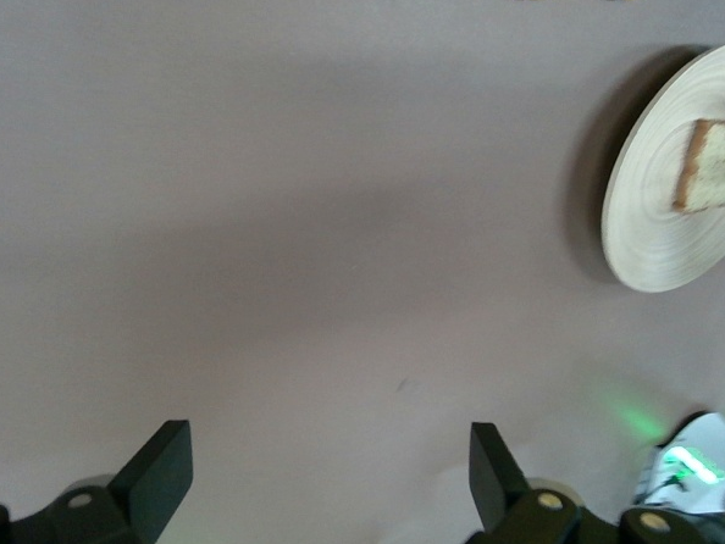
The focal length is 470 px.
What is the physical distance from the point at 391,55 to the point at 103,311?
0.33 m

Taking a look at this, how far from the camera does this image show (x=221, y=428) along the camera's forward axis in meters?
0.49

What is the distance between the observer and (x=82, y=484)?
45.8cm

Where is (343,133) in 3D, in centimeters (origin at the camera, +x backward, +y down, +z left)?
(-41.7, -12.2, 1.7)

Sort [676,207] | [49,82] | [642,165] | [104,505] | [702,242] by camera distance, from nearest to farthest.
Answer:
[104,505] < [49,82] < [642,165] < [676,207] < [702,242]

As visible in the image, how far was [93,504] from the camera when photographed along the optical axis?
0.10 meters

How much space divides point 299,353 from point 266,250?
0.402 ft

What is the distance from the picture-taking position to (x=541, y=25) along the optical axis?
0.45 m

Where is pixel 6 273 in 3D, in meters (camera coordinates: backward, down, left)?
(-0.357, 0.001, 0.272)

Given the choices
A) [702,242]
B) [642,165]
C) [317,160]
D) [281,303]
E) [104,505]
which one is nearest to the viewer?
[104,505]

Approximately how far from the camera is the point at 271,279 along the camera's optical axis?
0.45m

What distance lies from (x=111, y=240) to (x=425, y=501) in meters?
0.56

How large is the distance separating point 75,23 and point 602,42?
477 mm

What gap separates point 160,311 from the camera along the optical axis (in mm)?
417

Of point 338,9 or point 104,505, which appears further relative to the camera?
point 338,9

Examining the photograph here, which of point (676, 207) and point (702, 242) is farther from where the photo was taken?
point (702, 242)

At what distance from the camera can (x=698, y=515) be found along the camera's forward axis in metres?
0.89

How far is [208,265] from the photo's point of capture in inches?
16.41

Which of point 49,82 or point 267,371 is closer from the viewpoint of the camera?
point 49,82

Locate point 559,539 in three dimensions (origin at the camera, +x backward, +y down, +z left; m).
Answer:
(-0.094, 0.054, -0.039)

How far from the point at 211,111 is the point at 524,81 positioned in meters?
0.30

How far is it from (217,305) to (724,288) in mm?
796

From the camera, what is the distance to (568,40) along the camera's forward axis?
468 millimetres
